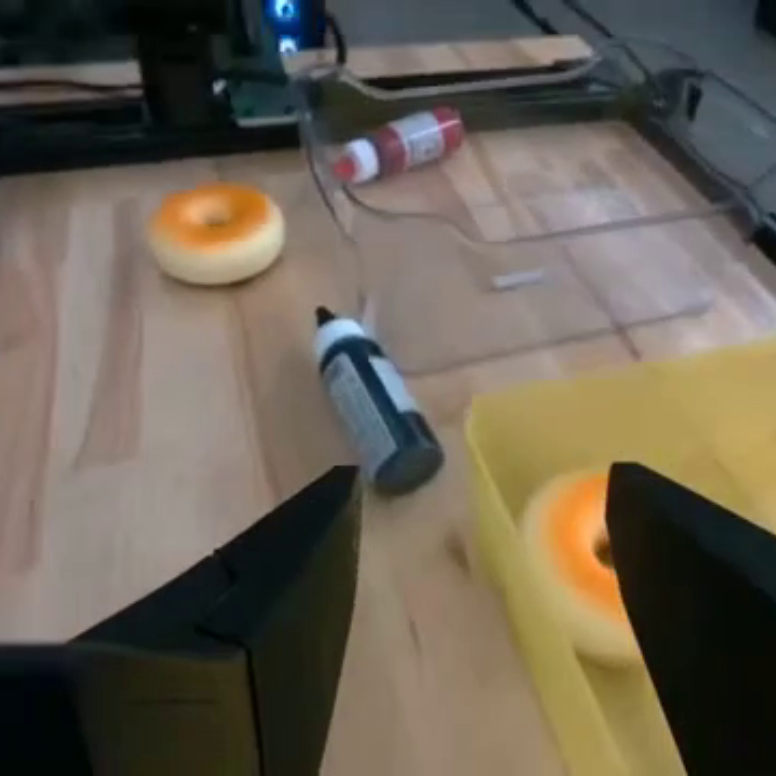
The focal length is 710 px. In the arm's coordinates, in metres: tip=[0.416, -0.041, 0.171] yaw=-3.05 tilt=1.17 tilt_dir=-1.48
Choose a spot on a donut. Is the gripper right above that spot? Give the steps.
Donut: at (574, 565)
Going straight down, the gripper lands: below the image
Offset right in the image: about 0.044 m
Offset up in the image: about 0.084 m
Image right, in the arm's axes = (cos(yaw), sin(yaw)) = (cos(-3.05), sin(-3.05)) = (-0.996, -0.091)
Image up, in the arm's axes = (-sin(yaw), cos(yaw)) = (0.091, -0.996)
Move = offset right * image right + offset up * image up = 0.044 * (-0.996, -0.091) + 0.084 * (0.091, -0.996) = (-0.036, -0.088) m
Goal = tip + move = (0.416, -0.041) + (-0.036, -0.088) = (0.380, -0.129) m
Distance to move = sqrt((-0.036)^2 + (-0.088)^2) = 0.095 m
Lined up (within 0.02 m)? 0.095 >= 0.02, so no
